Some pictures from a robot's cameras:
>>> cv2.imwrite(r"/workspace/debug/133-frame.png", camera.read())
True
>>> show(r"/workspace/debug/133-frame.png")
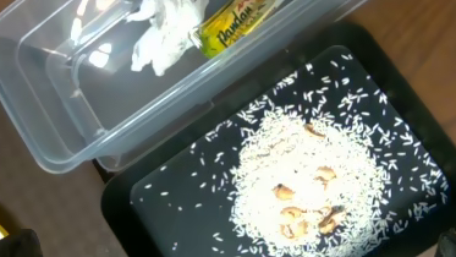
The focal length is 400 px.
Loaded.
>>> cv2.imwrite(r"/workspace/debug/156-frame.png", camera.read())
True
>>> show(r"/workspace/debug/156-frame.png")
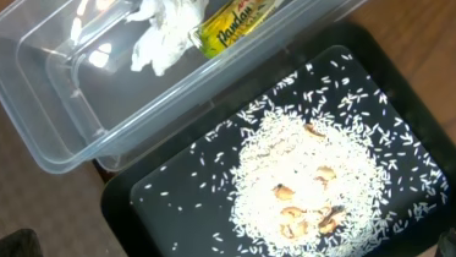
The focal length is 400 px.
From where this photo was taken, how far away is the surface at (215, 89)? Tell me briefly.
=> The surface at (215, 89) sits about 35.2cm away.
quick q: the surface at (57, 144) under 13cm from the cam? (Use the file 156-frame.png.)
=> no
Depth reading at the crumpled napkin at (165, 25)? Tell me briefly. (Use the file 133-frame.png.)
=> Looks like 35.4cm.
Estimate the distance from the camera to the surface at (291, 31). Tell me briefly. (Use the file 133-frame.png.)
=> 32.3cm or so.
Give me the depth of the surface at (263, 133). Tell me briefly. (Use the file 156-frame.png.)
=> It's 36.2cm away.
